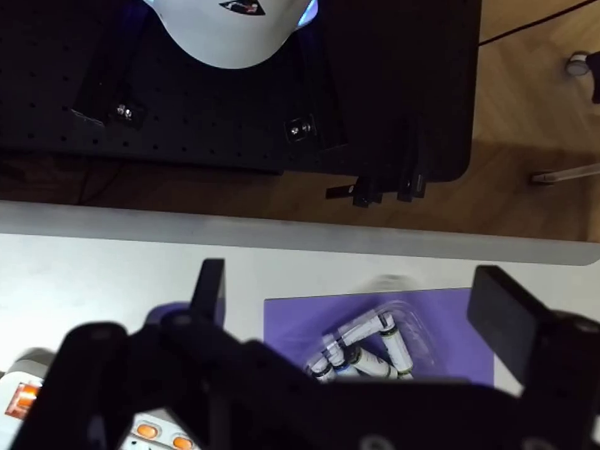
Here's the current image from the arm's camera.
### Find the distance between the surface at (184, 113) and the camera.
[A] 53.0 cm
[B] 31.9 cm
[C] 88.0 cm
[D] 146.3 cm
[A]

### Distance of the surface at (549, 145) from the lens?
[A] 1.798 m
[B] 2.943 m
[A]

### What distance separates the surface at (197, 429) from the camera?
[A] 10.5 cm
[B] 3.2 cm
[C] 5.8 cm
[A]

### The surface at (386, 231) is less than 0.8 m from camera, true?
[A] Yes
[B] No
[A]

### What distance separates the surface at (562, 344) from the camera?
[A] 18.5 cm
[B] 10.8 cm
[B]

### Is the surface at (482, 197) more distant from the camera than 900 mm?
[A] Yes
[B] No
[A]

